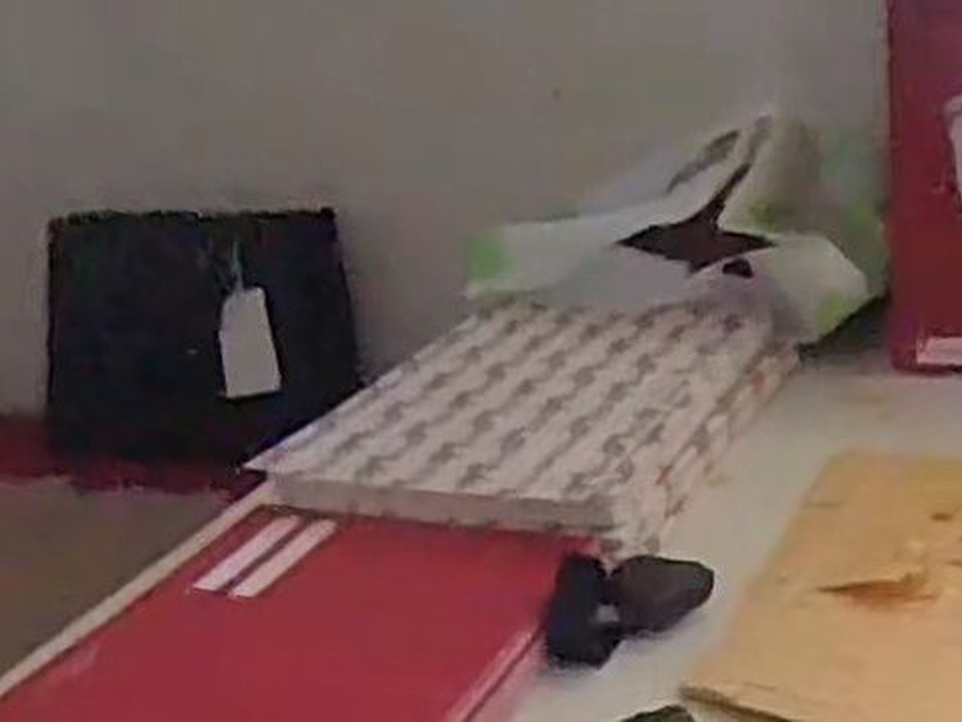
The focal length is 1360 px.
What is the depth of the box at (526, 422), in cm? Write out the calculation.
Edges: (254, 462), (729, 445)
True span ≈ 24.8 cm
Span in the image = √((729 − 254)² + (462 − 445)²) = 475 px
Depth = focal length × true span ÷ span in the image = 1360 × 24.8 ÷ 475 = 71.0 cm
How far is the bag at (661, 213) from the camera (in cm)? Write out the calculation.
Edges: (478, 233), (884, 288)
True span ≈ 24.1 cm
Span in the image = √((884 − 478)² + (288 − 233)²) = 410 px
Depth = focal length × true span ÷ span in the image = 1360 × 24.1 ÷ 410 = 79.9 cm
